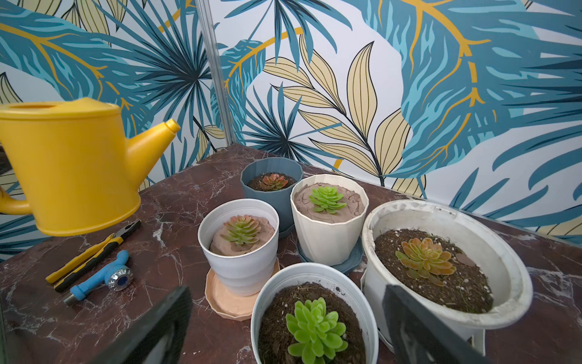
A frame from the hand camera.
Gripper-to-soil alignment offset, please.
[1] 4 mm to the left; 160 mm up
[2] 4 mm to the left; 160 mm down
[2]
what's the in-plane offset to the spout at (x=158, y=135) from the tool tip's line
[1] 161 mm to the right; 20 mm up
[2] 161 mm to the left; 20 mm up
[2]
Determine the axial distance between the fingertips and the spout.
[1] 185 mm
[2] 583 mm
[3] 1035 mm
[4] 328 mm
[1]
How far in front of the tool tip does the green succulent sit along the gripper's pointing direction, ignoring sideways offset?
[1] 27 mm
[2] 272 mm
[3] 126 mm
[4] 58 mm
[4]
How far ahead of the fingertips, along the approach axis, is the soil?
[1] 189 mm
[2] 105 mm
[2]
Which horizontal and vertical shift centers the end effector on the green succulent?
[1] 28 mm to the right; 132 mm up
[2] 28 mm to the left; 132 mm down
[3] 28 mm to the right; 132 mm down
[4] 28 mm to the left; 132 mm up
[3]
